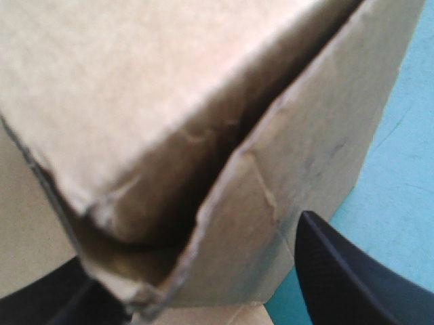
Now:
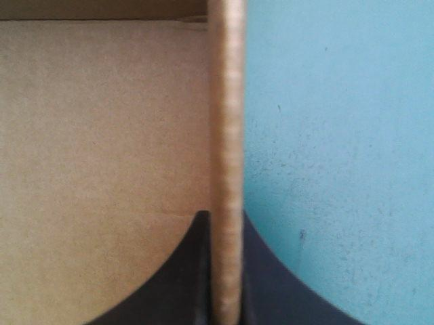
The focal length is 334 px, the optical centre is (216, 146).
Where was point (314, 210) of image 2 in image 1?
out of view
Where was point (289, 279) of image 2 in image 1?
on the gripper
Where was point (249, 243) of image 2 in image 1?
on the gripper
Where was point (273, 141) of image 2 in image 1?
out of view
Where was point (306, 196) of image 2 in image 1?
out of view
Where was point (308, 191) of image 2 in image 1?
out of view
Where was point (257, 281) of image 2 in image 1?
on the gripper
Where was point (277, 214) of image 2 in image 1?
out of view
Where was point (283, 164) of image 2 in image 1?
out of view
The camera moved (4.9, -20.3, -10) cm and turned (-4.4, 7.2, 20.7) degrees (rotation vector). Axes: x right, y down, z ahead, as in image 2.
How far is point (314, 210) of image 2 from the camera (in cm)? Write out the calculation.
In image 1: out of view, so can't triangulate
Estimated depth ≈ 35.6 cm
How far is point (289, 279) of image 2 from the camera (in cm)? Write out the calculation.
In image 1: it moves with the camera, so can't triangulate
Estimated depth ≈ 7.7 cm
